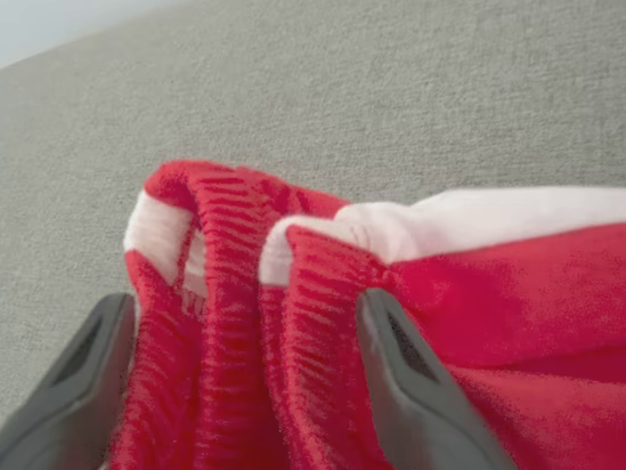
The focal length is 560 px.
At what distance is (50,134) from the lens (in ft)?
1.199

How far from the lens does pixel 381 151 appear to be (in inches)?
8.01

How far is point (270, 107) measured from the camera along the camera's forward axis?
0.818 feet

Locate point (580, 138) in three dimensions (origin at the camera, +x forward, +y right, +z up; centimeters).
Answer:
(16.9, 7.6, 2.7)

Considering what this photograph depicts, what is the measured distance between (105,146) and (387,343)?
0.853ft

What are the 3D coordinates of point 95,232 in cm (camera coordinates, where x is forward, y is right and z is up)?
(27.0, -10.8, 0.1)

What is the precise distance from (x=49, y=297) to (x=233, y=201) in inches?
7.08

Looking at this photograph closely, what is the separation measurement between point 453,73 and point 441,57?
0.011 metres

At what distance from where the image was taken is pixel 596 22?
19.0 cm

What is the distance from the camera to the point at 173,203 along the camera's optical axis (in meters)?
0.132

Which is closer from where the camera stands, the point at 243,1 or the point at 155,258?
the point at 155,258

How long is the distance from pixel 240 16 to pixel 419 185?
0.183 metres

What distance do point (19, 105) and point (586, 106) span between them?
0.408 metres

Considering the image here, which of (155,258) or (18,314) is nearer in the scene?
(155,258)

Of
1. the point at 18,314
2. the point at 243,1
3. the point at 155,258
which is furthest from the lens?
the point at 243,1

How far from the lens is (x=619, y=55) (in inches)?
7.02

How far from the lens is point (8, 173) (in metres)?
0.369

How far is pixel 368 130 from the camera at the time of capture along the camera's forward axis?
211mm

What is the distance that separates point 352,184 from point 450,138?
3.5cm

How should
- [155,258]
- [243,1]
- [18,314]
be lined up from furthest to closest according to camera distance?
[243,1]
[18,314]
[155,258]

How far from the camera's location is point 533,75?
0.189 m

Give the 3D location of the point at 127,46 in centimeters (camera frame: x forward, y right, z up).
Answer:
(37.8, -12.5, 12.6)
